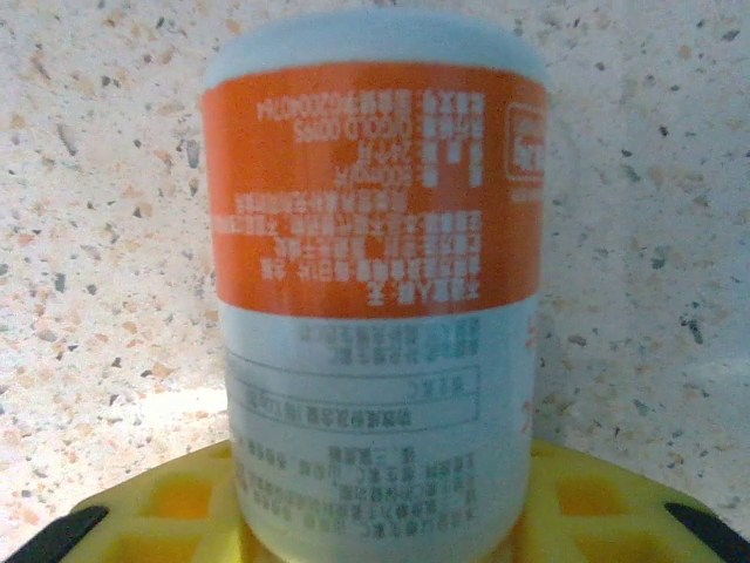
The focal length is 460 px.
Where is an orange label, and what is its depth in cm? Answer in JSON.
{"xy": [376, 187], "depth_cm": 4.8}
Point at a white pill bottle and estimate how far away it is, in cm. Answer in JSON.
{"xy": [376, 135], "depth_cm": 4.7}
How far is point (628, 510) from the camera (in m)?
0.064
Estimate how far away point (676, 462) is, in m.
0.091
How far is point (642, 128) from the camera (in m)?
0.080
